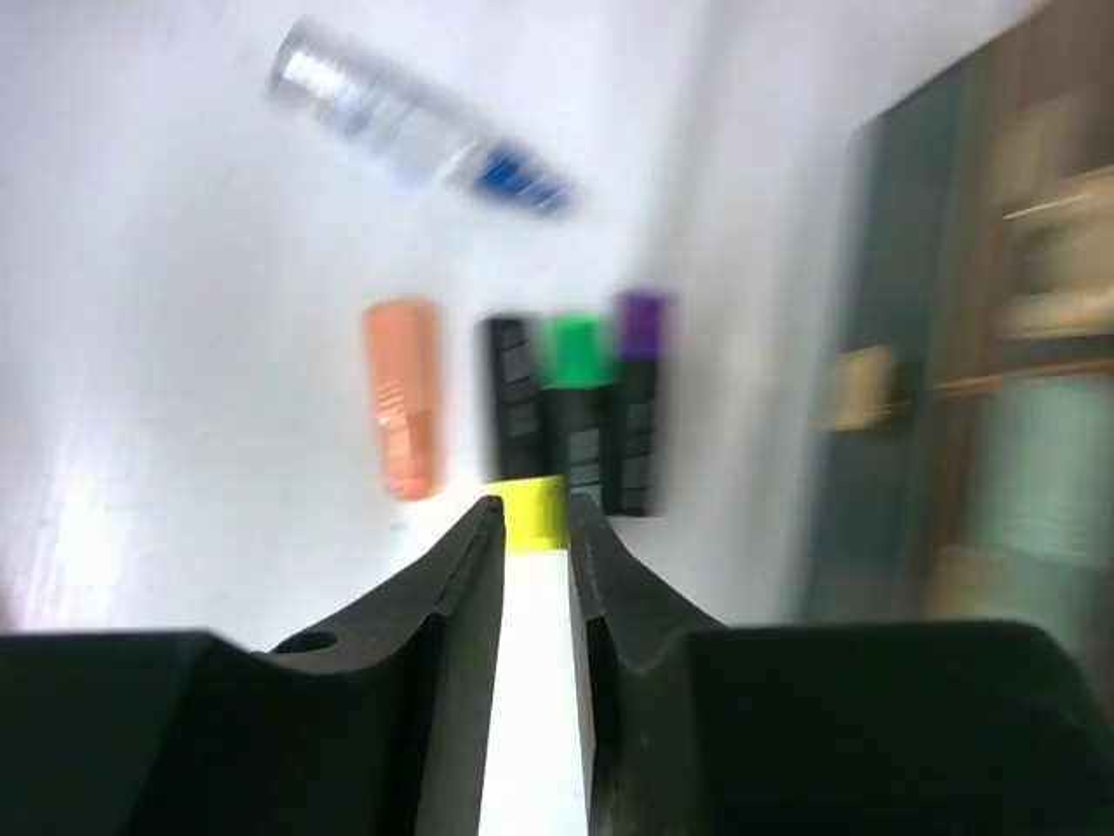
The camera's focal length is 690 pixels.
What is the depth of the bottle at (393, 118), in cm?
27.6
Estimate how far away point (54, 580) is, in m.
0.259
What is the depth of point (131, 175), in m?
0.275
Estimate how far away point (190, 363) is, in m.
0.277
